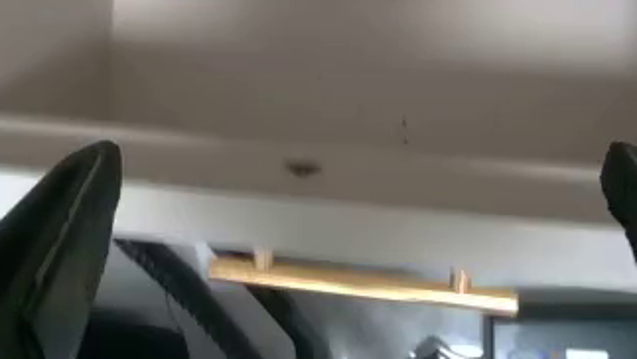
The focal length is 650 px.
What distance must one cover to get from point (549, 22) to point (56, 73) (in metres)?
0.277

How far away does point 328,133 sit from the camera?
15.00 inches

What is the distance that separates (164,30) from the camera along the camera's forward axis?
0.389 meters

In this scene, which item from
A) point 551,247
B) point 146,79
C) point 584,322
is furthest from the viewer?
point 584,322

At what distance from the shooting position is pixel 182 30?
389mm

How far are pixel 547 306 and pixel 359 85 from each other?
0.448 metres

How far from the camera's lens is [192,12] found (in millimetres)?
389

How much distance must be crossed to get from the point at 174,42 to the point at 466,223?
239mm

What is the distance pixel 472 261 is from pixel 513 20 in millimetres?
208

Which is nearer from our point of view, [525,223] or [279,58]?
[525,223]

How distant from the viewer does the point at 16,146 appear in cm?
25.5

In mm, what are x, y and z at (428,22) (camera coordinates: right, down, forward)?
(66, -93, 382)

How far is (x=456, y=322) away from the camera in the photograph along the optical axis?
2.442ft

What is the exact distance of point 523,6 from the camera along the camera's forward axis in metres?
0.377

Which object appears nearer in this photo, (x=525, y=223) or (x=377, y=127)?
(x=525, y=223)

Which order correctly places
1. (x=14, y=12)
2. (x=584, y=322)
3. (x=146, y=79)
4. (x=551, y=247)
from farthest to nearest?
1. (x=584, y=322)
2. (x=146, y=79)
3. (x=14, y=12)
4. (x=551, y=247)

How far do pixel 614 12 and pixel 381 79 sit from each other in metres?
0.140

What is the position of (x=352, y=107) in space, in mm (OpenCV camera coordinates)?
(20, -43, 382)

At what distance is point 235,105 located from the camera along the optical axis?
1.266 ft

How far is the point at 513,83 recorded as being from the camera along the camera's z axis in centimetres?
37.6

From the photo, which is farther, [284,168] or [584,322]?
[584,322]

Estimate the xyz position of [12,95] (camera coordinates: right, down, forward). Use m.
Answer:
(-0.141, -0.039, 0.295)

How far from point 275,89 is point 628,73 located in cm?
20.5
